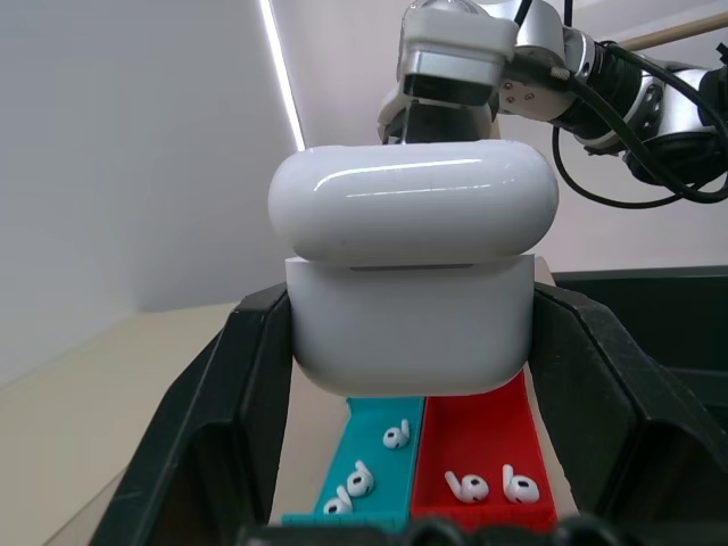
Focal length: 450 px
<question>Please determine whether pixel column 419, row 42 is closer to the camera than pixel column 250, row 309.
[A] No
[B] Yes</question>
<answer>[A] No</answer>
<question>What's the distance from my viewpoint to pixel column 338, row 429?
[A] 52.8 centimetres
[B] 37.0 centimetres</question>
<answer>[B] 37.0 centimetres</answer>
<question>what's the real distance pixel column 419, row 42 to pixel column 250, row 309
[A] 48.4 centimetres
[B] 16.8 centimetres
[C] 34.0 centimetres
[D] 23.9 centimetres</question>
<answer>[B] 16.8 centimetres</answer>
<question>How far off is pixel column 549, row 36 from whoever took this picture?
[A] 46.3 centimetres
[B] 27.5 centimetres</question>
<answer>[B] 27.5 centimetres</answer>
